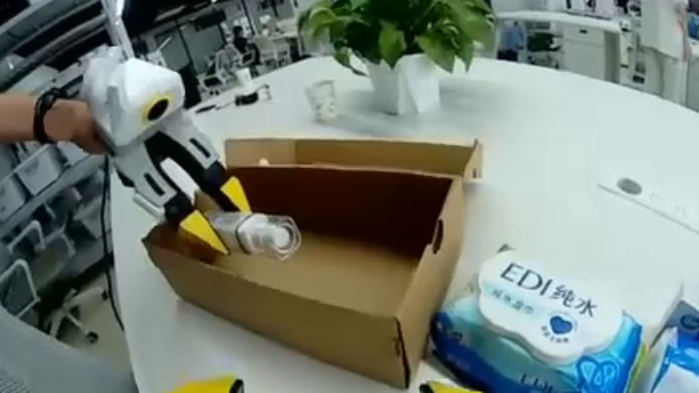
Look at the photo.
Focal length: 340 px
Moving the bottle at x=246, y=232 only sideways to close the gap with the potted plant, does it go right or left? right
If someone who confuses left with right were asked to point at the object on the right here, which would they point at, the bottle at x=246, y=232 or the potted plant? the bottle
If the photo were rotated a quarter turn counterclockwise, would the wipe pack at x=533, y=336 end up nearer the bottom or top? top
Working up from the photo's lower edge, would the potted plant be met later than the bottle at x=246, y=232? yes
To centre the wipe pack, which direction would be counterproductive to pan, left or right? left
